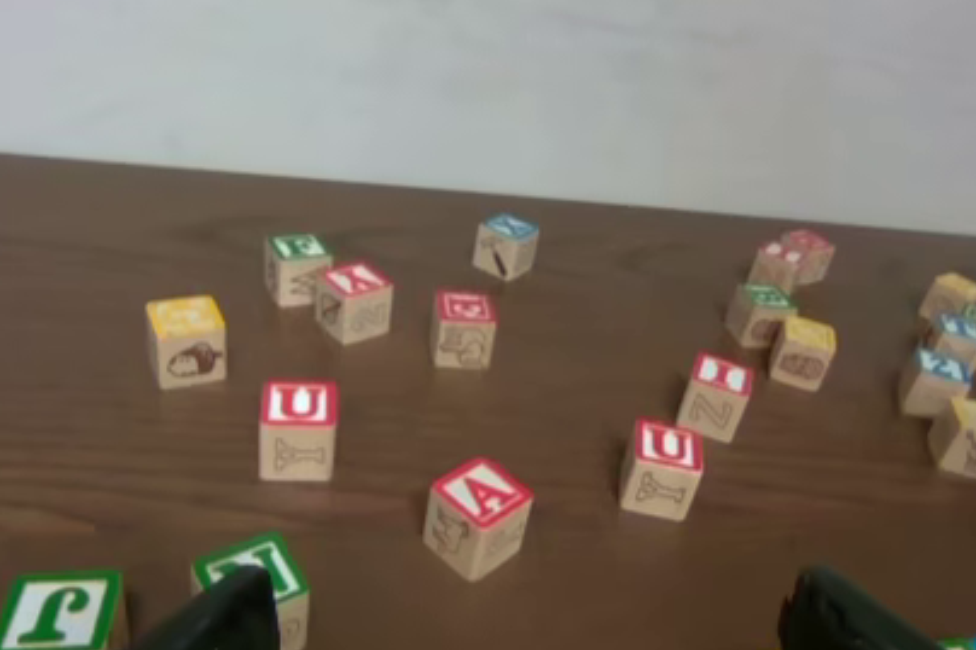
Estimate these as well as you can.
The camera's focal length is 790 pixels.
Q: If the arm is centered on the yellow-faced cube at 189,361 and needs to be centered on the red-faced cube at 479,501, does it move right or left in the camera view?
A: Right
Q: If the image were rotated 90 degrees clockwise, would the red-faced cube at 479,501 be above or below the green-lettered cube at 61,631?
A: Below
